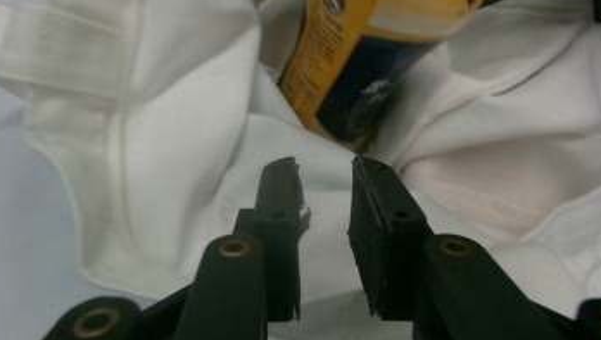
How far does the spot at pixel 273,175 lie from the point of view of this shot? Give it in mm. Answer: 101
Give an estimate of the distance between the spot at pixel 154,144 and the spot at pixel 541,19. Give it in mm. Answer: 198
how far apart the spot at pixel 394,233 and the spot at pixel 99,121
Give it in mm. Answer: 110
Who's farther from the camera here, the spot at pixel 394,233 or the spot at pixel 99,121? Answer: spot at pixel 99,121
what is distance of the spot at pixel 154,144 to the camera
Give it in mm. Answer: 143
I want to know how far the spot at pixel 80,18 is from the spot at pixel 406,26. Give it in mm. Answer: 105
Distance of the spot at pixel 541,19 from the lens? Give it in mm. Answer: 193
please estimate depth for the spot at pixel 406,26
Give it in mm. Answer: 120
